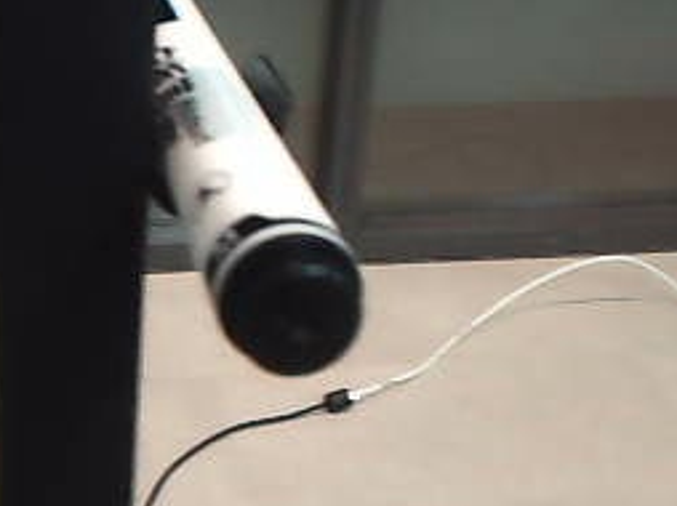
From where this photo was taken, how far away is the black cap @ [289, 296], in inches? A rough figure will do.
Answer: Roughly 5in from the viewpoint.
